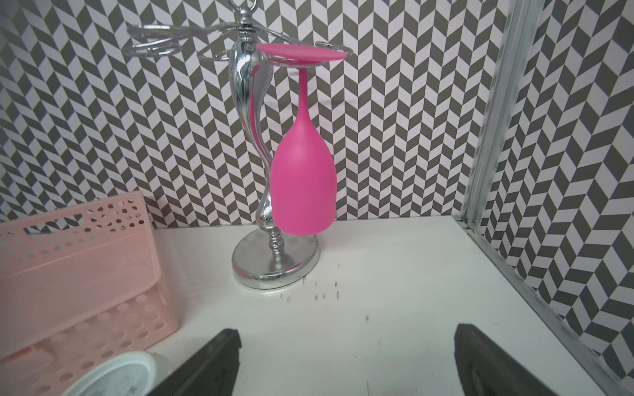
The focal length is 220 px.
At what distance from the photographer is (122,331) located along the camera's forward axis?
221mm

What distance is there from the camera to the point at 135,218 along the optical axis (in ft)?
1.498

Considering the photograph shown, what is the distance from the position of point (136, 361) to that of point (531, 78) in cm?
60.2

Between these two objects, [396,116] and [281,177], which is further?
[396,116]

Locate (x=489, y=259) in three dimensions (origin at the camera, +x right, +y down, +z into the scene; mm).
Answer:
(269, 84, 376)

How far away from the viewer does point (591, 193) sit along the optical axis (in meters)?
0.290

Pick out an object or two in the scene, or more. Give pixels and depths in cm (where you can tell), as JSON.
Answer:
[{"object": "chrome stand", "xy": [275, 267], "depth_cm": 33.6}, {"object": "pink wine glass", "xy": [302, 184]}]

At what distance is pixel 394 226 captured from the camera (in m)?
0.464

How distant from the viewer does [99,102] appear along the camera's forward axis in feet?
1.292

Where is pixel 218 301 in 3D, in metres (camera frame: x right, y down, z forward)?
(-0.158, 0.125, 0.311)

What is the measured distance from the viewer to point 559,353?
0.244 m

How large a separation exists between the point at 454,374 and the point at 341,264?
19.0 cm

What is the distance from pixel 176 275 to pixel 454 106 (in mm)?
568

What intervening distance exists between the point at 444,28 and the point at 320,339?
1.564 ft

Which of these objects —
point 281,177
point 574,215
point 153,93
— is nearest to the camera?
point 281,177

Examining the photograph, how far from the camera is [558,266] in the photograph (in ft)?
1.119

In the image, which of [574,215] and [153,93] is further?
[153,93]

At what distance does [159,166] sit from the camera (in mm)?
443
